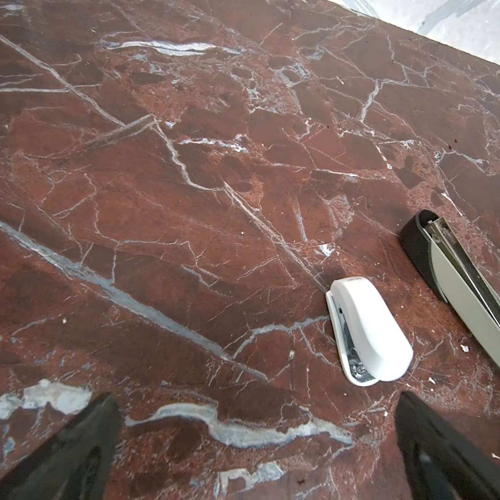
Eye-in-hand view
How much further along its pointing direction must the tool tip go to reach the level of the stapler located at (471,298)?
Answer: It's 10.1cm.
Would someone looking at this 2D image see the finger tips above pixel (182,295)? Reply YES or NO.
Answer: NO.
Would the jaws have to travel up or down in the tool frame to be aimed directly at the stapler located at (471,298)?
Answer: It's down in the gripper's frame.
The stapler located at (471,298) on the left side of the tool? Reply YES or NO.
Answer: NO
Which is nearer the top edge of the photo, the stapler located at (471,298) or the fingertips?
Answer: The stapler located at (471,298) is closer to the top edge than the fingertips.
